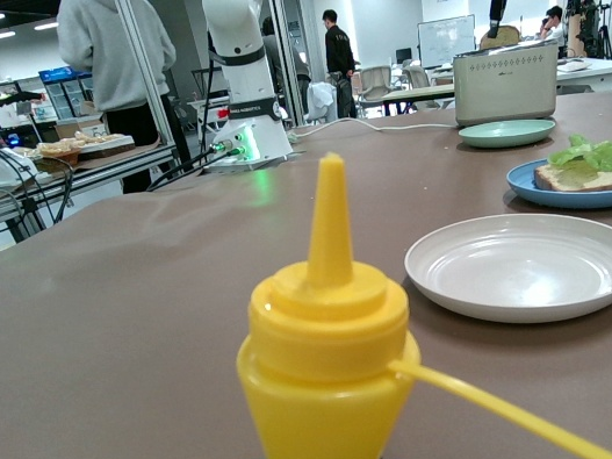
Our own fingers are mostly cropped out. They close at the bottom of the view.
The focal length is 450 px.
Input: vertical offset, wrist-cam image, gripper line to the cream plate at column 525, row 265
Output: 1.8 inches up
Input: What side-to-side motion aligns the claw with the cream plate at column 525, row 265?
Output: 6.3 inches right
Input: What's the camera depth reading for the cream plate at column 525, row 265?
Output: approximately 16.3 inches
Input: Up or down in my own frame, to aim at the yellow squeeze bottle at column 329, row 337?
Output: up
